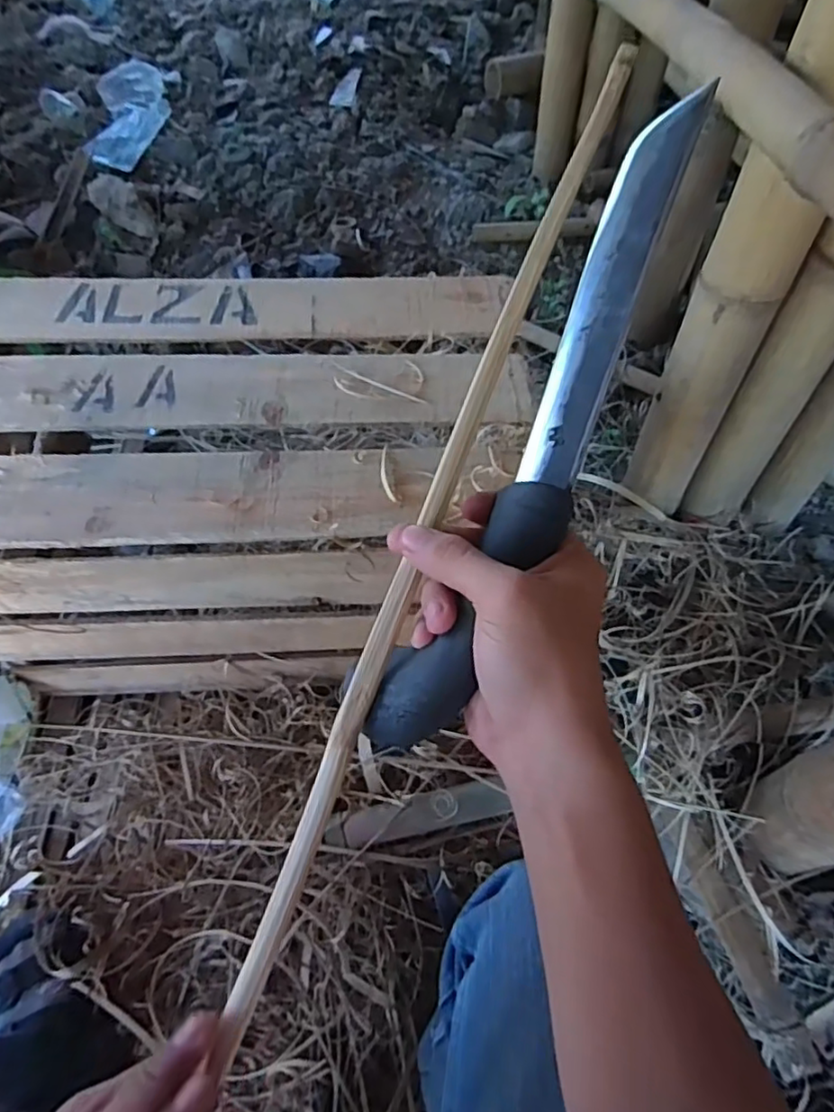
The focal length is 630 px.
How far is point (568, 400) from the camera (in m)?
0.305
